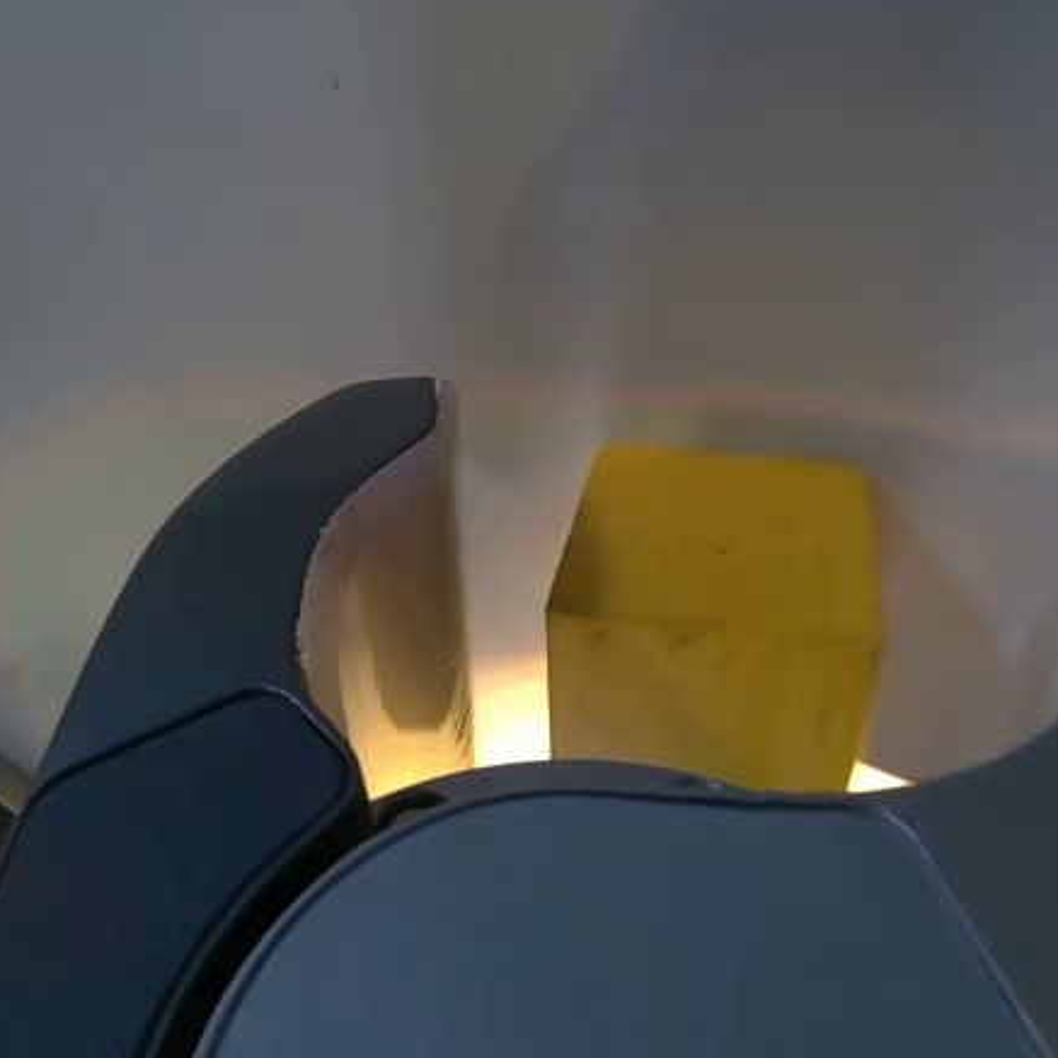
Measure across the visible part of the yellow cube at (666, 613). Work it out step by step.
Actual span ≈ 3.8 cm
Edge pixels: (551, 603), (876, 632)
Span in the image = sqrt((876 - 551)^2 + (632 - 603)^2) = 326 px
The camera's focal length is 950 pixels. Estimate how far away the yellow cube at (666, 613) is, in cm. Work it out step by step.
Distance from the camera = focal length * actual span / span in the image = 950 * 3.8 / 326 = 11.1 cm
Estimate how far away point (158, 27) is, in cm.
13.3
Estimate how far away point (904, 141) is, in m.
0.113
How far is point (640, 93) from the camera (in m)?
0.119
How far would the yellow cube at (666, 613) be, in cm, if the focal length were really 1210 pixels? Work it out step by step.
Distance from the camera = focal length * actual span / span in the image = 1210 * 3.8 / 326 = 14.1 cm
